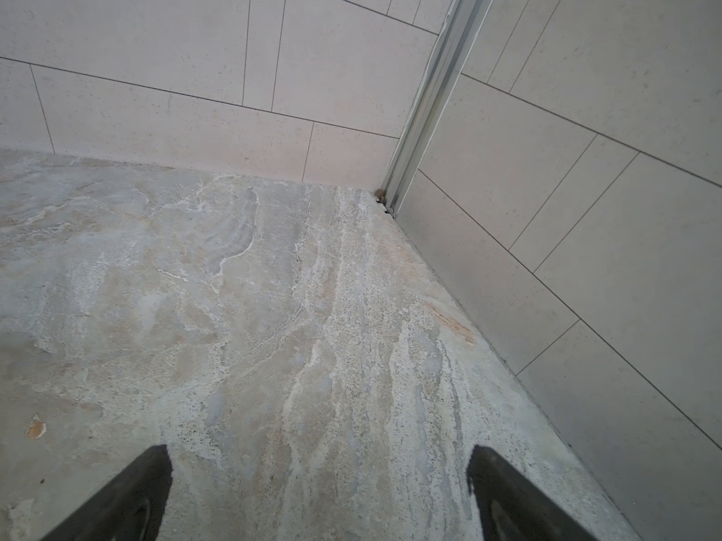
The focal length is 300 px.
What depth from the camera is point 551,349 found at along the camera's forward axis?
0.32 metres

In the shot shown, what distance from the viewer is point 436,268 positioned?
0.44 metres

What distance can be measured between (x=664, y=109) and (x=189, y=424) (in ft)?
1.25

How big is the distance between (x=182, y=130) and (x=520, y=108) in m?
0.37

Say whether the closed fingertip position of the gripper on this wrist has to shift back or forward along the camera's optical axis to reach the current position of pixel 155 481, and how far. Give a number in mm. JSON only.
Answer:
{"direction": "back", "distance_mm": 19}

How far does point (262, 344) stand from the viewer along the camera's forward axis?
21.7 cm

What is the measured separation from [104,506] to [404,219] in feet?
1.53

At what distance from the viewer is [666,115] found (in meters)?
0.26

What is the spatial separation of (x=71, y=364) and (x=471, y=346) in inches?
12.12

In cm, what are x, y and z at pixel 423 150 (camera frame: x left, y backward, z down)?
(-8.5, -45.4, -15.9)

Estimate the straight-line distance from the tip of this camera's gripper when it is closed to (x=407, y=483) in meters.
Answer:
0.12

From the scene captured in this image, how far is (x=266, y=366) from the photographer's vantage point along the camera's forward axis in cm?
20.5

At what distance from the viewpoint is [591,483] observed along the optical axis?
0.23 metres

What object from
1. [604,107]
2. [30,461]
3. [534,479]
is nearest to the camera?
[30,461]

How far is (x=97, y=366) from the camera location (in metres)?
0.17

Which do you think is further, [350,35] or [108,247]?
[350,35]

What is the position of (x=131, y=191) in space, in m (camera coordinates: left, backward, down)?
(0.251, -0.303, -0.081)

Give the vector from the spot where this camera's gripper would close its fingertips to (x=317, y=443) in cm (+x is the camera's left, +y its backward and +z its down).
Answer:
(1.3, -8.9, 4.5)

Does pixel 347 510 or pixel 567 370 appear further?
pixel 567 370

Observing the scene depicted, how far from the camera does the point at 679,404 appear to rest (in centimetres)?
24.6

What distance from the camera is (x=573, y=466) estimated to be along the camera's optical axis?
23.1 centimetres

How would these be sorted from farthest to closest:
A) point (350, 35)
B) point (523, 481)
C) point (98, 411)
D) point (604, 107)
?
1. point (350, 35)
2. point (604, 107)
3. point (98, 411)
4. point (523, 481)

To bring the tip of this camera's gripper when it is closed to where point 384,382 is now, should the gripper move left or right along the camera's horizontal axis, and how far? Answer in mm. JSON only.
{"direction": "right", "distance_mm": 30}

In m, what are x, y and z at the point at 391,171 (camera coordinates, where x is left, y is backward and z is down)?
(-0.041, -0.484, -0.141)

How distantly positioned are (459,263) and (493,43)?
232 millimetres

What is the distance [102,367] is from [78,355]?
0.059 ft

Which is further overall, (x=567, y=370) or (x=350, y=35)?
(x=350, y=35)
